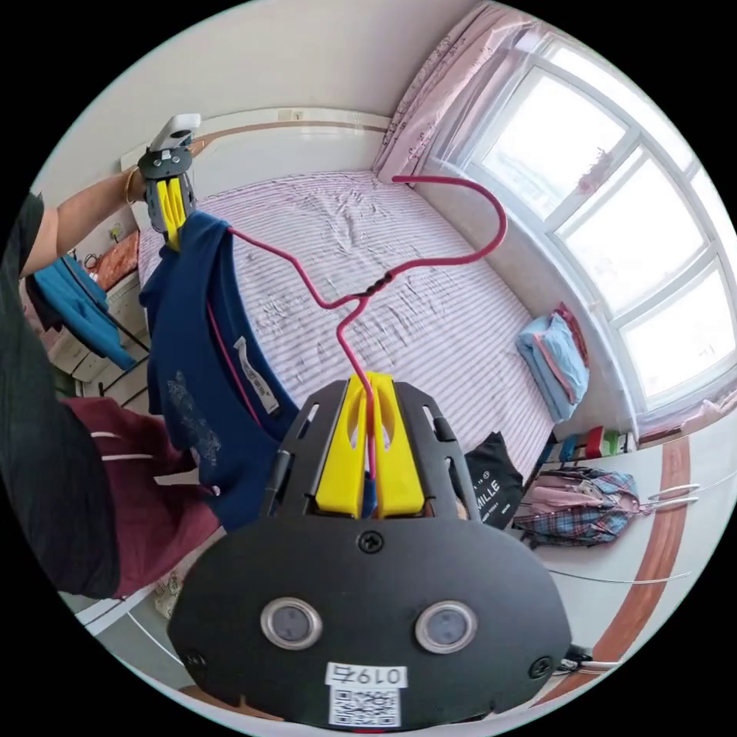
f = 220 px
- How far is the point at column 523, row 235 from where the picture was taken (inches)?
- I'd say 49.8 inches.
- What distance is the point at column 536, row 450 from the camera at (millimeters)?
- That's 1050 millimeters.
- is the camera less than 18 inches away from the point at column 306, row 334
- no
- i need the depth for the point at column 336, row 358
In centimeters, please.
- 94.9 centimeters, roughly.
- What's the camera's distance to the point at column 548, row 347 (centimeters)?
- Somewhere near 111.7 centimeters.
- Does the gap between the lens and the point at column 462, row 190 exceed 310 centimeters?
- no
